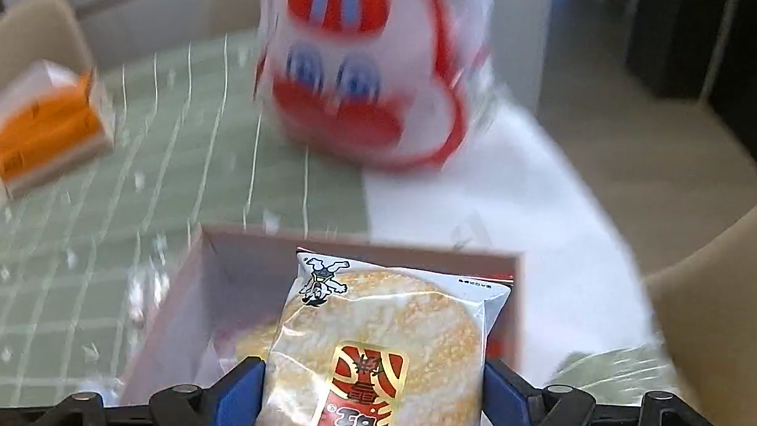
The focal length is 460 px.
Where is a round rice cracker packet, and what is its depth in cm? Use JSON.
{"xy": [377, 356], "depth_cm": 13.0}
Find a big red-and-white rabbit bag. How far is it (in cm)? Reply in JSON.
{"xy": [373, 69], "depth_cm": 32.0}
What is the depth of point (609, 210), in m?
1.436
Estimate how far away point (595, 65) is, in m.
2.020
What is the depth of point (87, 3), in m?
1.054
